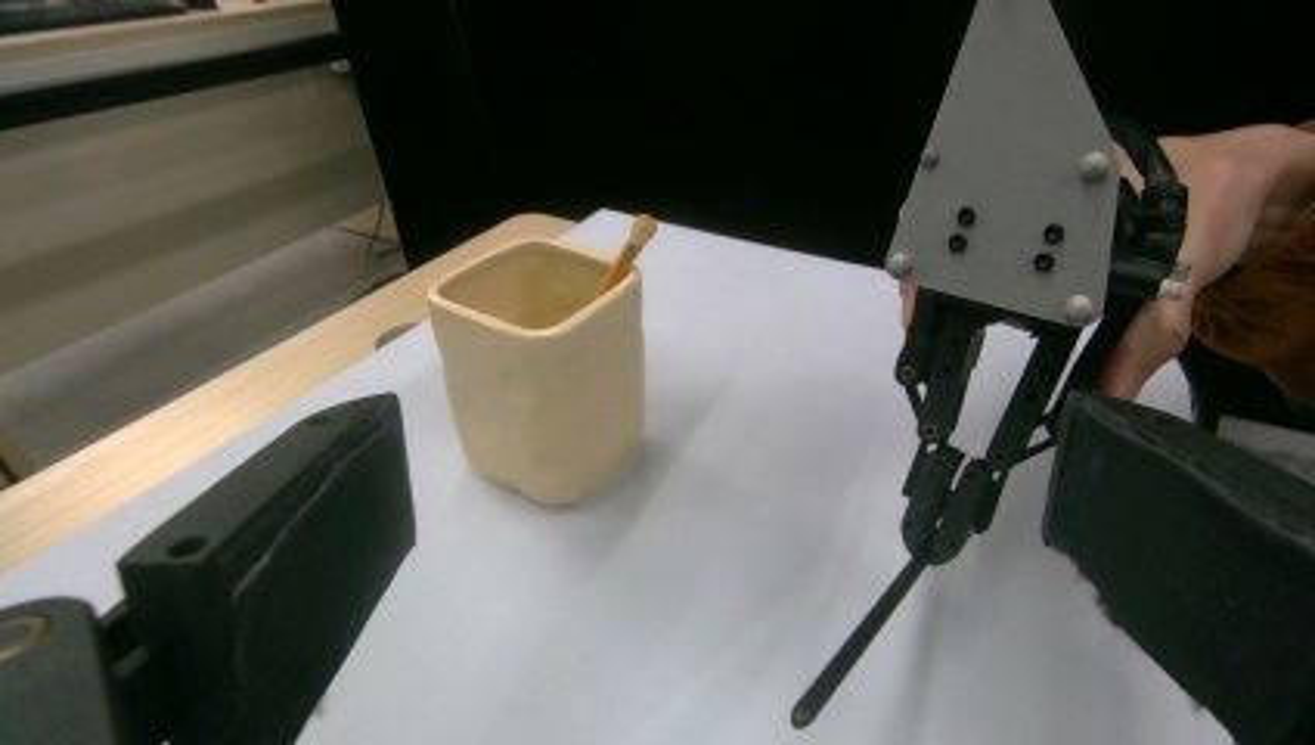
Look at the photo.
Taking depth into account, the wooden stick located at column 628, row 252 and the beige square cup located at column 541, row 374 are 7.4 centimeters apart.
Measured across, the beige square cup comes to 9.8 centimeters.
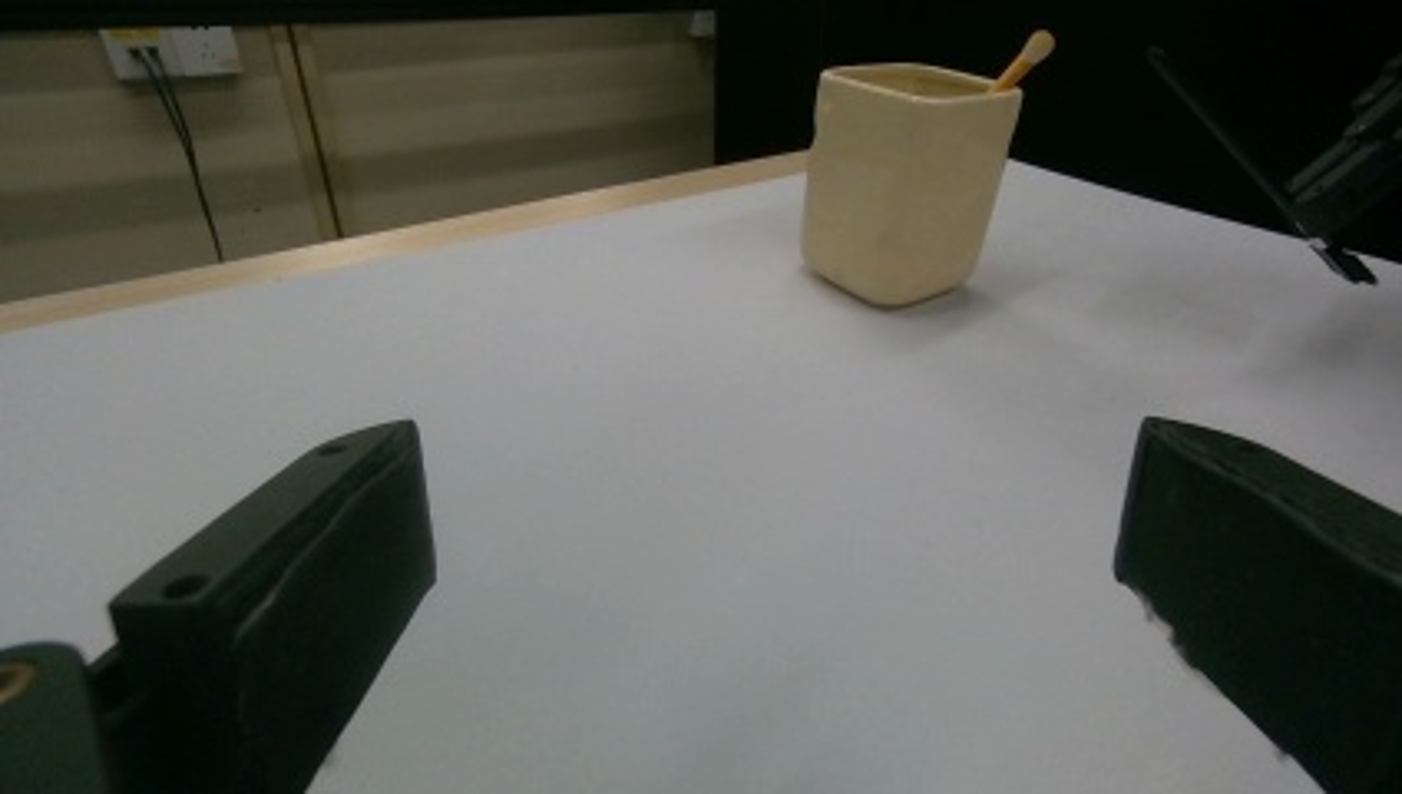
Taking depth into account, the cream square cup located at column 907, row 183 and the wooden stick located at column 1023, row 57 are 8.8 centimeters apart.
Measured across, the cream square cup comes to 10.1 centimeters.
